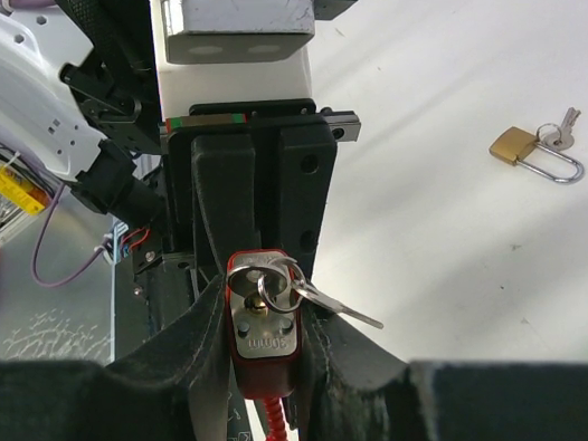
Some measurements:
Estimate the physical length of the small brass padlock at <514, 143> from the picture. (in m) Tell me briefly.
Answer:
About 0.072 meters, I think.
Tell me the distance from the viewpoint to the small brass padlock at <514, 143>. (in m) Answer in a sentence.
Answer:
It's 0.372 meters away.
